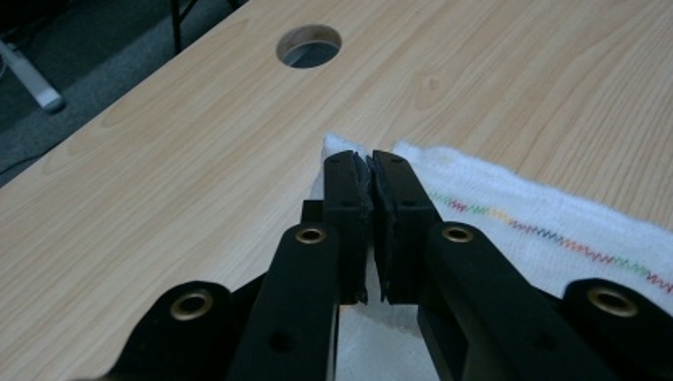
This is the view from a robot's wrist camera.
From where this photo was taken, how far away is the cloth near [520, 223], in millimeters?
It's about 176 mm away.

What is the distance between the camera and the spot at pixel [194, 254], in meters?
Roughly 0.190 m.

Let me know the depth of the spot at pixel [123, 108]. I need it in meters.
0.254 m or so.

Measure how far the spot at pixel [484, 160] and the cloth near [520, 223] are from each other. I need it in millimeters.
39 mm or so.

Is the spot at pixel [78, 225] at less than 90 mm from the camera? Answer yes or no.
No.

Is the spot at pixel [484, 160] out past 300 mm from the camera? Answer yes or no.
No.

